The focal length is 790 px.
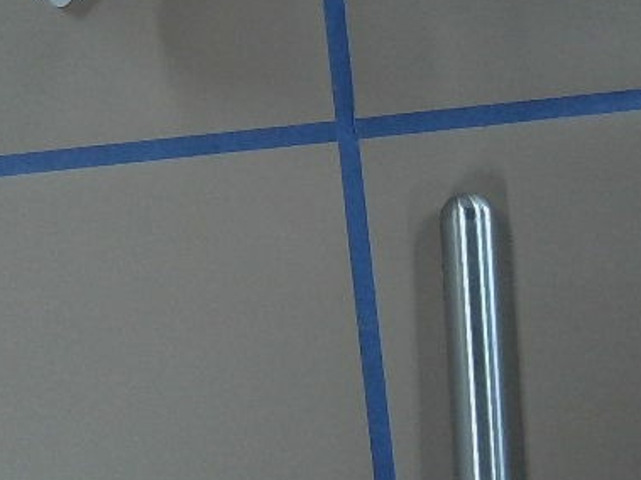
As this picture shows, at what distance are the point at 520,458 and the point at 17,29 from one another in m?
0.311

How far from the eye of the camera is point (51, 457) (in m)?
0.370

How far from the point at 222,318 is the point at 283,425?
5.7 centimetres

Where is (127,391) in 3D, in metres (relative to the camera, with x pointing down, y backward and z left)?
(0.071, -0.370, 0.090)

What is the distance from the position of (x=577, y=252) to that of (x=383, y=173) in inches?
3.88

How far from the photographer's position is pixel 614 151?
37.5cm

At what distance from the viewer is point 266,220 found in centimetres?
37.0

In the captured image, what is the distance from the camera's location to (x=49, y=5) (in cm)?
36.4

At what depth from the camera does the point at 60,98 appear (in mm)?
365

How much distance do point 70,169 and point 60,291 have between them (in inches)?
2.27

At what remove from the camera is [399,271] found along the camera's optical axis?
1.224ft

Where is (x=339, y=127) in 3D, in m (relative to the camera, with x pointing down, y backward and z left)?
(-0.053, -0.370, -0.009)

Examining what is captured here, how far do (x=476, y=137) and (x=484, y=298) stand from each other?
0.076 meters

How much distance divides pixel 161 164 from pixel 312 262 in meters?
0.085

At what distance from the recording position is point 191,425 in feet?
1.219

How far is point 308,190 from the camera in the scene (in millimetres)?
371

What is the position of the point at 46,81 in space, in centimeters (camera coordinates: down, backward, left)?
(-7.5, -36.5, 13.0)

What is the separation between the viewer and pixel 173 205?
0.369 meters
